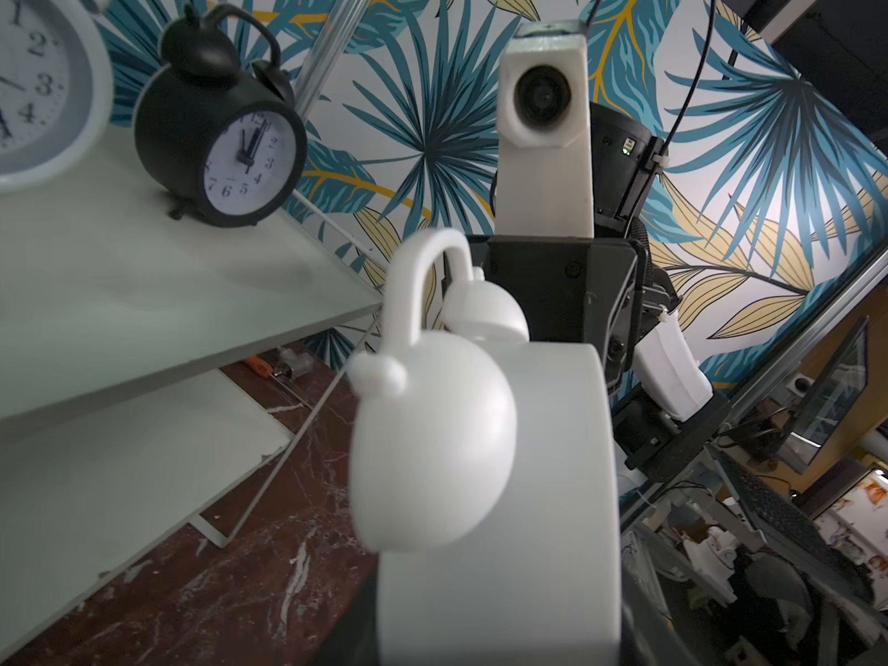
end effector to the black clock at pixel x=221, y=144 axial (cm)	17.6
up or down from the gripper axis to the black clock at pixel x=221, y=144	up
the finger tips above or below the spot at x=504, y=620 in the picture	above
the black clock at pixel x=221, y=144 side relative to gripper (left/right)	left
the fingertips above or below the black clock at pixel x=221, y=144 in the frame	below
